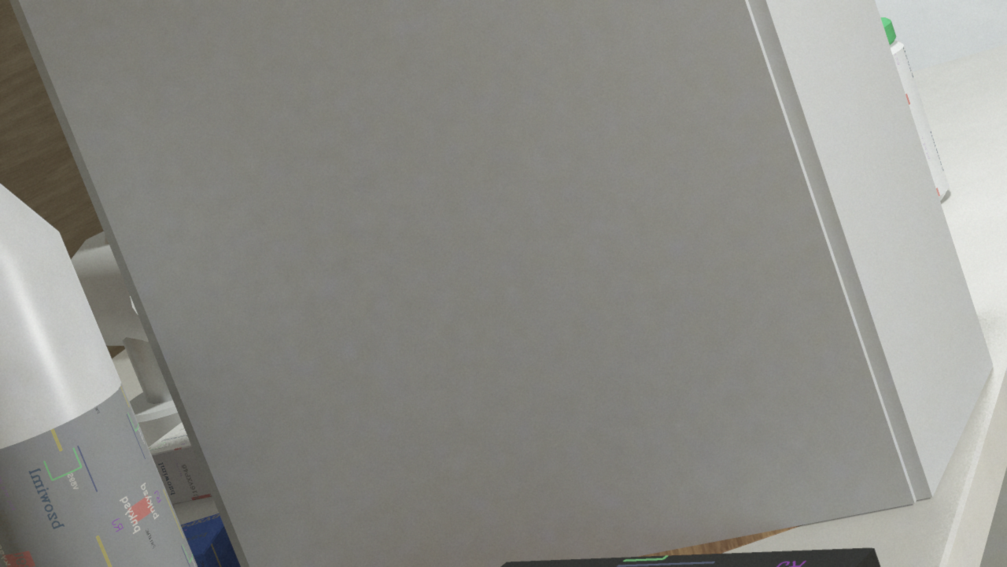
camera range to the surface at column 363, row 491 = 1.10 meters
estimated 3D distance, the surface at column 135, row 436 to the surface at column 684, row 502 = 0.26 meters
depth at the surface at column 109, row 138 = 1.08 meters
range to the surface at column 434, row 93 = 1.01 meters
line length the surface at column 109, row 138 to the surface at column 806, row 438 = 0.36 meters
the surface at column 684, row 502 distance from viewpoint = 1.03 meters
